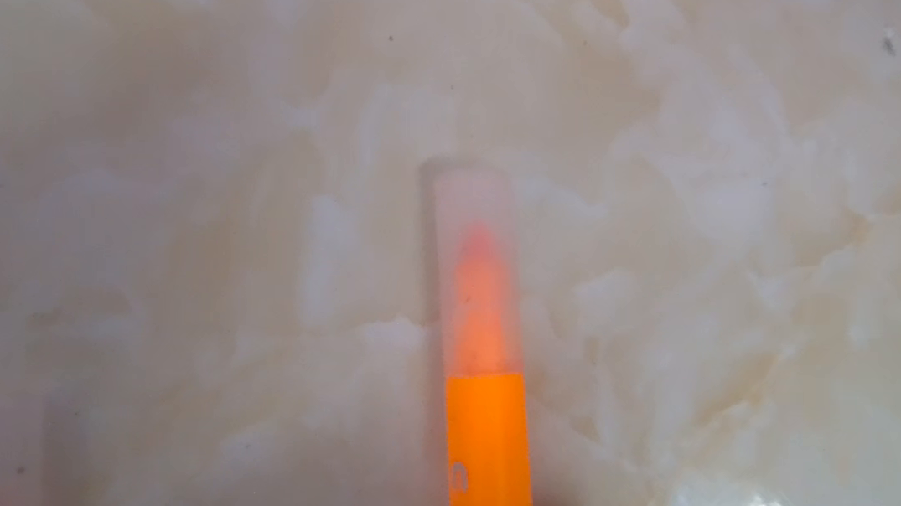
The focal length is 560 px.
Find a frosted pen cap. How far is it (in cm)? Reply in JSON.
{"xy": [476, 247], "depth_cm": 11.5}
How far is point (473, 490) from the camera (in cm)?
9.9
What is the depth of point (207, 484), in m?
0.108
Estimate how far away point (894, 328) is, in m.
0.121
